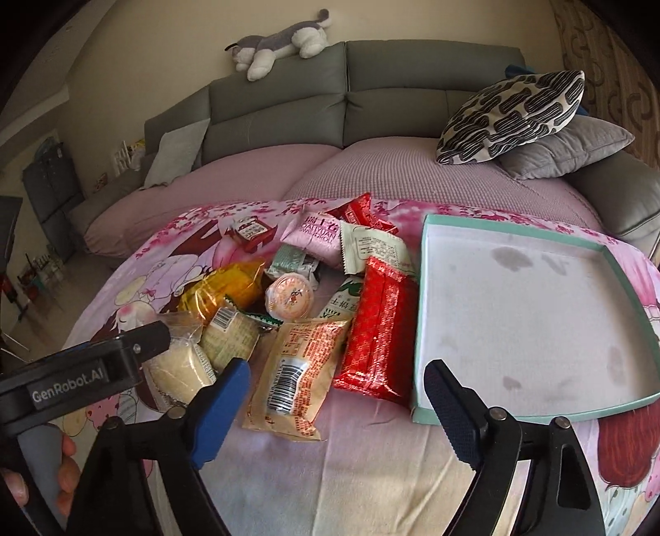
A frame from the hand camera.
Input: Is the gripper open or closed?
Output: Open
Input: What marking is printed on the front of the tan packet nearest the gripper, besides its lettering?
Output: A black-and-white barcode
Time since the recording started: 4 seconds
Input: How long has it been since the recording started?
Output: 4 seconds
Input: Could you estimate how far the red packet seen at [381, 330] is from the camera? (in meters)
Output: 0.18
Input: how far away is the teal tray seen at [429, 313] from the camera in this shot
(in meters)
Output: 0.21
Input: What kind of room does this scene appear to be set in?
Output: A living room
